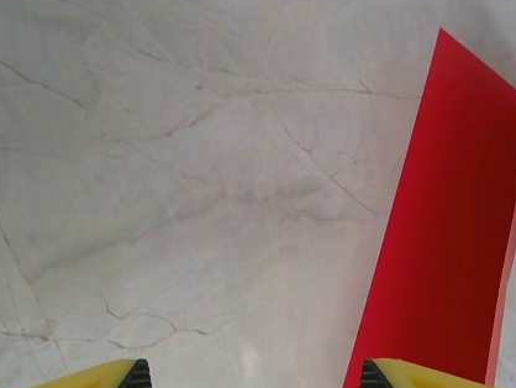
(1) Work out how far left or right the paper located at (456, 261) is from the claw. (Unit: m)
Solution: 0.099 to the right
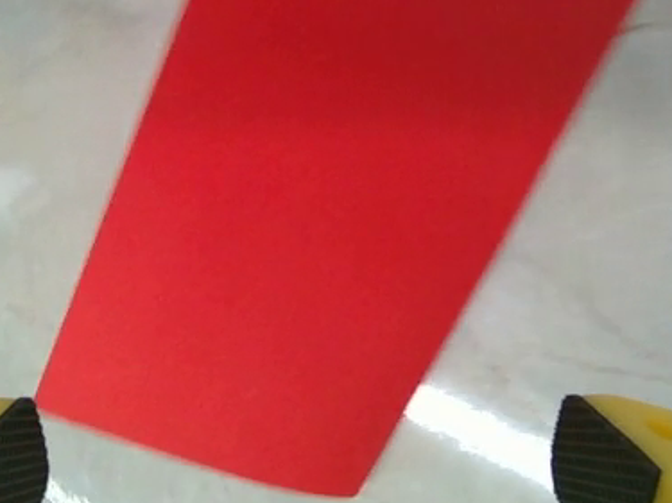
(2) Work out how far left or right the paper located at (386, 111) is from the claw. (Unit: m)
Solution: 0.024 to the right
